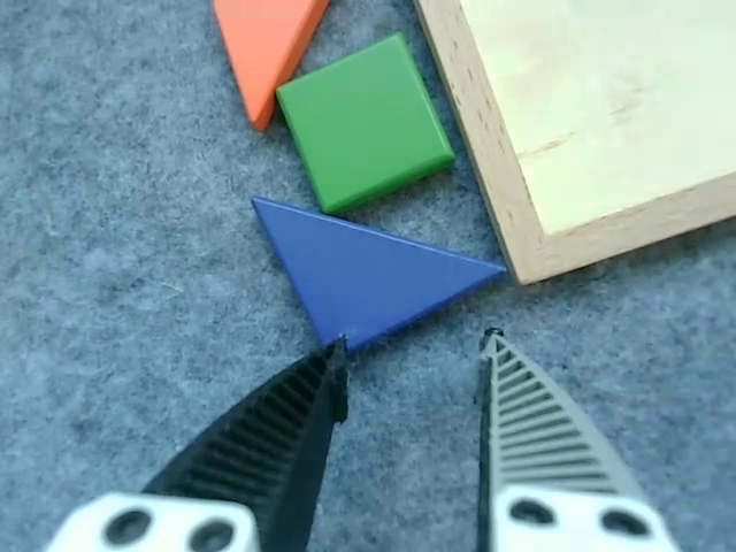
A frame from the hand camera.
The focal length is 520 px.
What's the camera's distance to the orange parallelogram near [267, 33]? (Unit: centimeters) 13.1 centimeters
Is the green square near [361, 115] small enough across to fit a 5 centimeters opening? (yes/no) yes
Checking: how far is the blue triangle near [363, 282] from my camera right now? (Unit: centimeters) 12.4 centimeters
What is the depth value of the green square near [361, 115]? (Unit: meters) 0.127 meters
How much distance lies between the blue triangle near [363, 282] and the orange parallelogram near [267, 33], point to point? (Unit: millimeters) 67 millimeters
